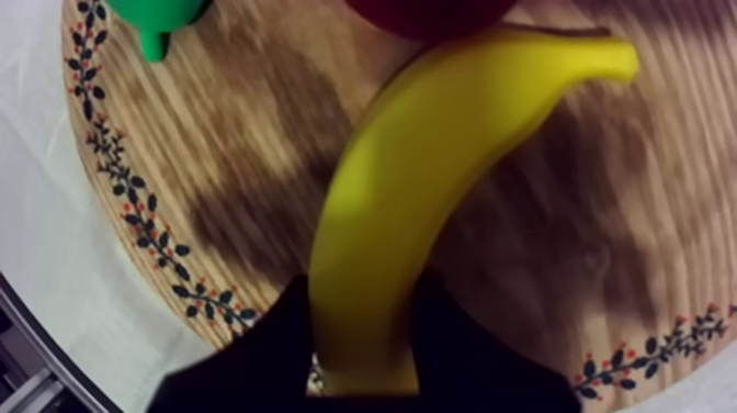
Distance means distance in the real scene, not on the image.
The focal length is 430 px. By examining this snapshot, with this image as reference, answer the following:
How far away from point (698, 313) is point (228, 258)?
174mm

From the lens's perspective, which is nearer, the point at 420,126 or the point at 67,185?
the point at 420,126

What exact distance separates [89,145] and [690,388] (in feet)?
0.912

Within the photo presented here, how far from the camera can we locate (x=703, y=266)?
0.112 metres

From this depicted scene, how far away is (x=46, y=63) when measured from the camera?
14.8 cm

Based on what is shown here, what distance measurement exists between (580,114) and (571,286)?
0.056 metres

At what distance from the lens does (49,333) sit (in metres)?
0.233

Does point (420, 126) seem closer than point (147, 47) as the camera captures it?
Yes

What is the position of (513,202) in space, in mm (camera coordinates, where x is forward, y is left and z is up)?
(127, -41, 2)

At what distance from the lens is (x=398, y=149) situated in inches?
4.06

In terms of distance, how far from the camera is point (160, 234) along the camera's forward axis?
15.4 cm

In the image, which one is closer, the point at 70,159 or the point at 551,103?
the point at 551,103

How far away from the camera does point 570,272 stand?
12.8 centimetres

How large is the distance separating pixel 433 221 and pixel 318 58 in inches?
2.39

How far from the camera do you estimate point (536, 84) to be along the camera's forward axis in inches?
3.89

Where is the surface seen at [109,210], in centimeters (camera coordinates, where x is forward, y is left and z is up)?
(15.4, 11.5, -0.1)

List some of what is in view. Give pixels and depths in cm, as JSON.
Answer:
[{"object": "banana", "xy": [439, 165], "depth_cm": 10.4}]

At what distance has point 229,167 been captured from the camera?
14.4cm
